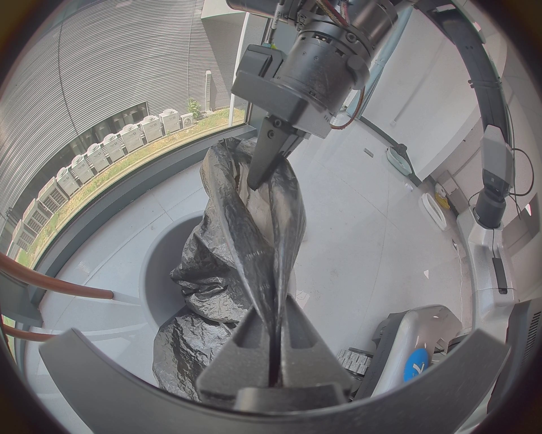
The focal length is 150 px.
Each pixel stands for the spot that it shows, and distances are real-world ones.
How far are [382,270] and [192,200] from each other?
2.819 feet

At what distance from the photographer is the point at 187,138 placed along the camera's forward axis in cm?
55.5

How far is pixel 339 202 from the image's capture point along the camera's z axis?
0.700 metres

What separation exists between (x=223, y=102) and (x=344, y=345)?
1.098 metres

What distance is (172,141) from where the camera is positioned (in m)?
0.502

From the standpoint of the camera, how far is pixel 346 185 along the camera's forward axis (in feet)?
2.617

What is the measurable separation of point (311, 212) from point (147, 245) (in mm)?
624

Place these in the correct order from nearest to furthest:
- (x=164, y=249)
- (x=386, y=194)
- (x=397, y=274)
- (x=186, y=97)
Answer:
(x=164, y=249) → (x=186, y=97) → (x=397, y=274) → (x=386, y=194)

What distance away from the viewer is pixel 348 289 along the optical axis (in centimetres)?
46.8

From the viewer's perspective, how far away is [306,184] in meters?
0.702

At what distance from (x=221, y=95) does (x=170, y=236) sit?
26.65 inches

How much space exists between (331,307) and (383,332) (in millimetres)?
183

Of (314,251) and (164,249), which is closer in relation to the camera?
(164,249)

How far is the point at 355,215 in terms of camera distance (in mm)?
683

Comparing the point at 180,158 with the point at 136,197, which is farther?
the point at 180,158

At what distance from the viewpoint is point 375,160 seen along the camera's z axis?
1.210 m

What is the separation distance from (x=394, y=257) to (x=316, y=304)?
53.3cm

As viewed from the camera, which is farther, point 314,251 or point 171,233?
point 314,251

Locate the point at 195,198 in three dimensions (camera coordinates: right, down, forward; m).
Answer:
(-0.279, -0.069, 0.508)

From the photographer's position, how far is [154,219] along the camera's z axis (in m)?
0.423

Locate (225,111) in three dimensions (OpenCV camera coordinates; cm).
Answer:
(-22.5, -52.9, 61.7)

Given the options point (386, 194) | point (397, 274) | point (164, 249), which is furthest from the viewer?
point (386, 194)

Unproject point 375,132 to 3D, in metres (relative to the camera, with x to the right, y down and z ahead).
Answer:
(1.833, -1.472, 2.003)
